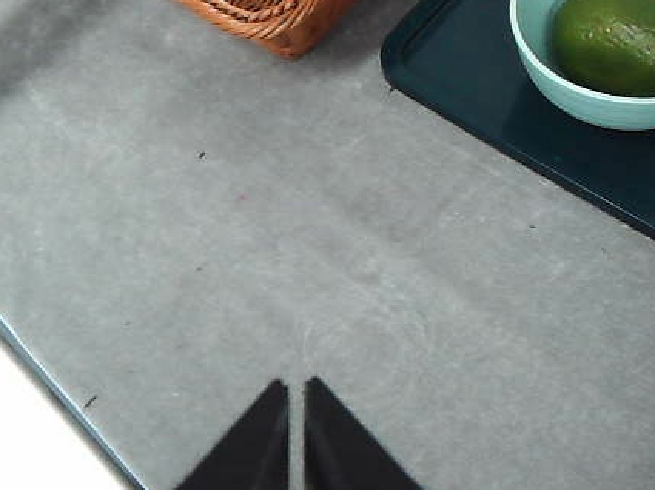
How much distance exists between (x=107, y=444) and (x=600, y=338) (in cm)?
24.8

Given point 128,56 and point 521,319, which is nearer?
point 521,319

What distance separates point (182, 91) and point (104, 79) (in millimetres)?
63

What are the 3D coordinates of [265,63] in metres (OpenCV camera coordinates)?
(-0.040, -0.116, 0.443)

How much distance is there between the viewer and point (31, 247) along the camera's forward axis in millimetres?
422

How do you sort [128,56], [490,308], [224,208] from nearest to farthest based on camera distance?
[490,308]
[224,208]
[128,56]

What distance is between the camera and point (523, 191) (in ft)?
1.205

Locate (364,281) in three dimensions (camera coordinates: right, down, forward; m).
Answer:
(0.019, 0.019, 0.364)

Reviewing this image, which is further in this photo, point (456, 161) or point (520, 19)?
point (456, 161)

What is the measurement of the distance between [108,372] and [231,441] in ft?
0.984

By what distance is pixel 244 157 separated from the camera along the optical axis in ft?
1.365

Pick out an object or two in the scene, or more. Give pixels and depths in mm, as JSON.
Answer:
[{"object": "avocado", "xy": [640, 36], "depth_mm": 328}]

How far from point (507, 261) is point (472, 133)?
79 mm

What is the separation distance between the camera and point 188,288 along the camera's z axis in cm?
38.6

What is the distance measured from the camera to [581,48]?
344mm

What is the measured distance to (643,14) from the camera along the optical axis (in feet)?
1.082

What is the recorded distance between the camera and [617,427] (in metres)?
0.310

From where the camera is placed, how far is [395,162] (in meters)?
0.391
